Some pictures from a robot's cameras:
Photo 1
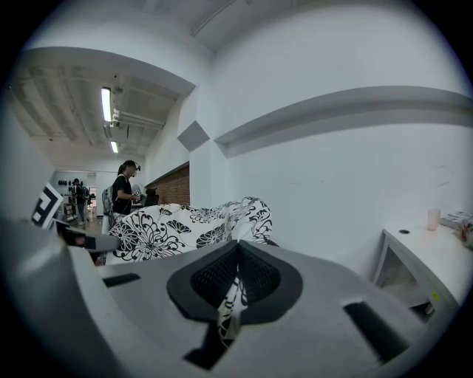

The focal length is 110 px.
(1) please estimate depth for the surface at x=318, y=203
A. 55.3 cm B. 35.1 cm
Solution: A
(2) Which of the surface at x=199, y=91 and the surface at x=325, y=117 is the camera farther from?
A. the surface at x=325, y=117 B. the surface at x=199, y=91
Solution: B
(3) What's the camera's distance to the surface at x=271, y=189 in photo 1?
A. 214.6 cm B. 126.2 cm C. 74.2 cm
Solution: C
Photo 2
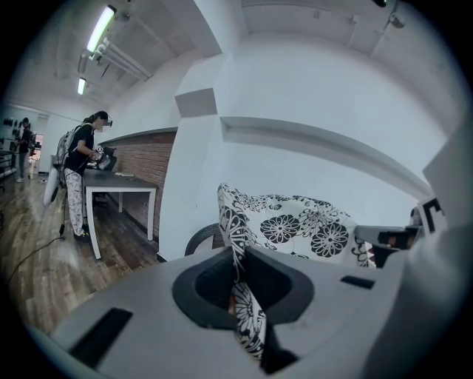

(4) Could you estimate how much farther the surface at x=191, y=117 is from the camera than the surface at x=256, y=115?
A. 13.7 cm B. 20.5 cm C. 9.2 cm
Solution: A
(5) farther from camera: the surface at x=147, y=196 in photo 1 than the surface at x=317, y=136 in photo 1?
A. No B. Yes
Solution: B
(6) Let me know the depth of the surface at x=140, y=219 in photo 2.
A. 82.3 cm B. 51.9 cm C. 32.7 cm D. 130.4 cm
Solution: D
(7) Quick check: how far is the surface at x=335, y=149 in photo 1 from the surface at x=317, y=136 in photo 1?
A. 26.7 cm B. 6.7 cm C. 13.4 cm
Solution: C
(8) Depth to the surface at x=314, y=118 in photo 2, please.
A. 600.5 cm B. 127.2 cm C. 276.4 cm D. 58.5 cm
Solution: D
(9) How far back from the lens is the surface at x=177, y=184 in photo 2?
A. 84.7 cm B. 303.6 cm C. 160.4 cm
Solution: A
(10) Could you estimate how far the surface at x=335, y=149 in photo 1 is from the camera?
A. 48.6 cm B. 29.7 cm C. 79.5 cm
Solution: A
